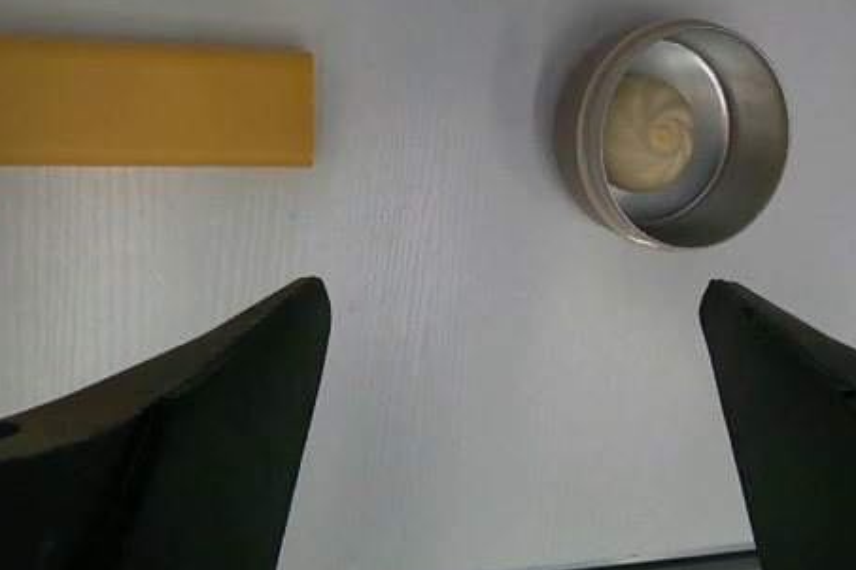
[request] From the camera's view, the beige ball near <650, 119> is on which side of the yellow bar near <8, 99>: left or right? Answer in JSON.
[reply] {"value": "right"}
[request] If a tool sweeps the beige ball near <650, 119> rightward in the camera image, does the beige ball near <650, 119> get closer to the yellow bar near <8, 99>? Answer in JSON.
[reply] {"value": "no"}
